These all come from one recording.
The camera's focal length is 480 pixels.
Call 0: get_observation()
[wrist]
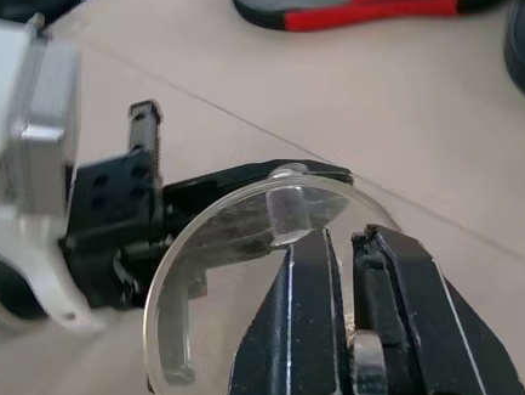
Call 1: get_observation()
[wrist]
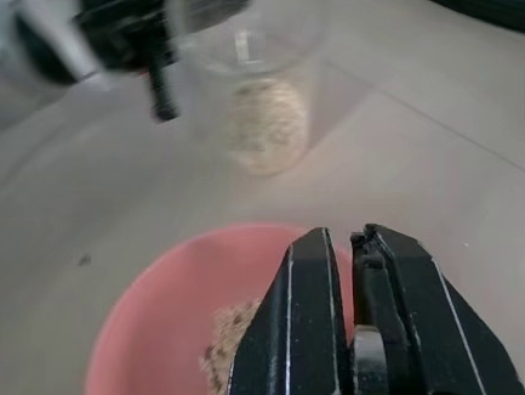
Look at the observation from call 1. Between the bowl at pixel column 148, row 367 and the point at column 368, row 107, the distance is 20.5 cm.
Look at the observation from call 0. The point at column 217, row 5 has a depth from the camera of 50.5 cm.
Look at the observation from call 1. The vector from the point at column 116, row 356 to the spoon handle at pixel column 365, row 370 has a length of 18.1 cm.
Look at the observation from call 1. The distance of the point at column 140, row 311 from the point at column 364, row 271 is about 16.7 cm.
